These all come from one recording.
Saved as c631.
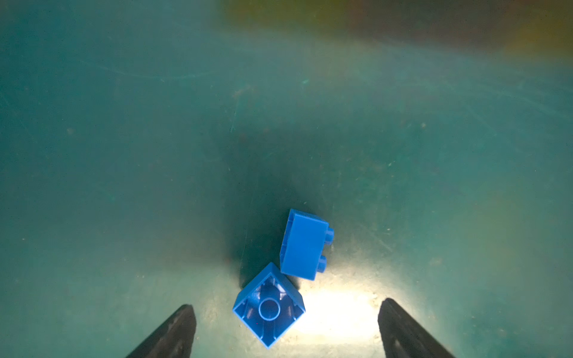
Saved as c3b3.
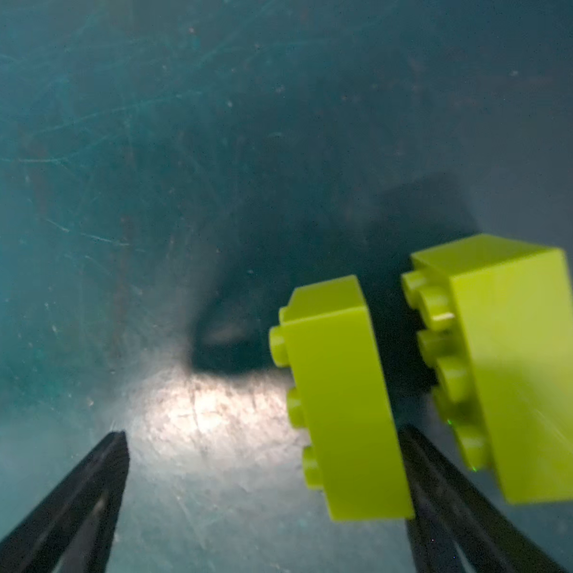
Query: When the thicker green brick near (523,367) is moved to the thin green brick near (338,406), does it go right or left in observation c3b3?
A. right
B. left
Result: B
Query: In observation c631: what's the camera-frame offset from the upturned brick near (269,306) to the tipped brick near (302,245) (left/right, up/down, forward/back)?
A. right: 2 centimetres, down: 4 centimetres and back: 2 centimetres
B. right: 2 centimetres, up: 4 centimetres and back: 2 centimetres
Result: B
